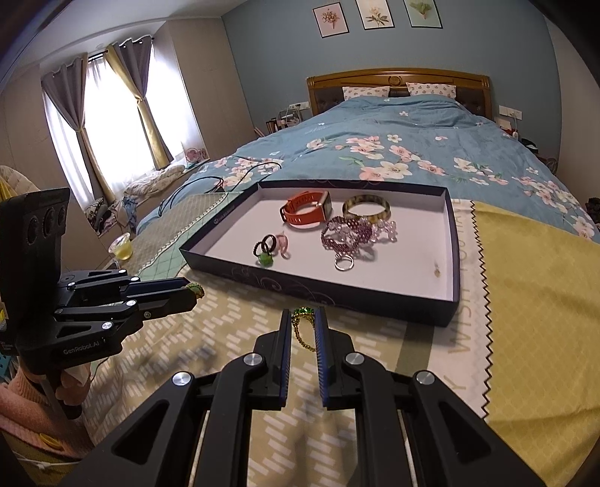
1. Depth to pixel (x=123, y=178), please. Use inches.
Maybe 70.0 inches.
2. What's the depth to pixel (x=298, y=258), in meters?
Looks like 0.247 meters.
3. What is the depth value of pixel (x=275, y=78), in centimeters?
Pixel (x=275, y=78) sits about 204.3 centimeters away.
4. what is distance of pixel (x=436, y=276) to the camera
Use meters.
Its depth is about 0.186 meters.
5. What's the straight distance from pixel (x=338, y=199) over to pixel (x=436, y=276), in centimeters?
It's about 18.4 centimeters.
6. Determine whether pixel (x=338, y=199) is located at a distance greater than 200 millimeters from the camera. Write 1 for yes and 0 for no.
1
